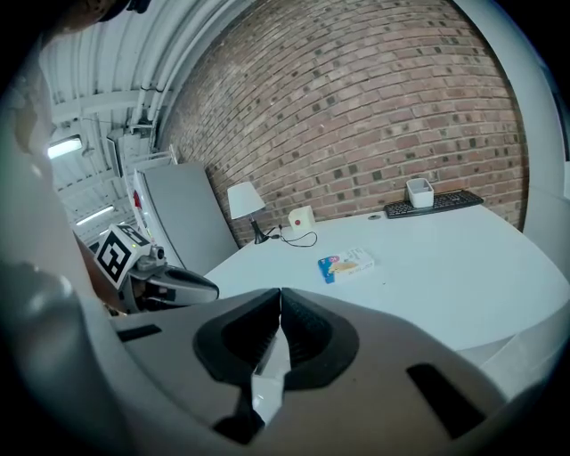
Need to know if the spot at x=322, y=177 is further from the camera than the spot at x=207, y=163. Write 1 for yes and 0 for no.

0

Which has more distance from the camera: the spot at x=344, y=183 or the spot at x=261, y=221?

the spot at x=261, y=221

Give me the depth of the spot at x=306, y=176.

about 28.5 inches

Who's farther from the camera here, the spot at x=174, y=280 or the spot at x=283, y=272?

the spot at x=283, y=272

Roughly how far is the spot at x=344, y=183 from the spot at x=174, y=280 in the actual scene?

about 28.9 inches

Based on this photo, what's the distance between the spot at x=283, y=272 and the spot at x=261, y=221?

about 25.5 inches

